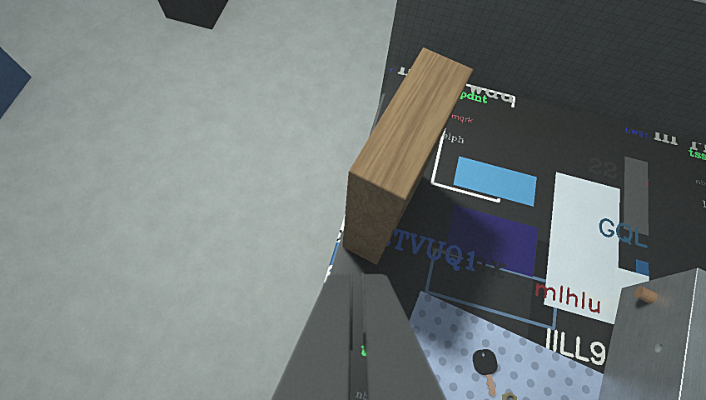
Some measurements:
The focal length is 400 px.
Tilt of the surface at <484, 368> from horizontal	1°
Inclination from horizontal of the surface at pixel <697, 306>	1°
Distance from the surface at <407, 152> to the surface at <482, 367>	260mm
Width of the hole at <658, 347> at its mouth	9mm
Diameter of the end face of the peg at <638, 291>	12mm
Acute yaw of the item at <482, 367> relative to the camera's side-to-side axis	83°
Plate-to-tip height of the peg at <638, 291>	14mm
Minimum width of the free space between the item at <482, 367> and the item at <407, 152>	137mm
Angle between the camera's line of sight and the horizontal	68°
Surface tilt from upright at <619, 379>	0°
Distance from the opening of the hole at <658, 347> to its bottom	4mm
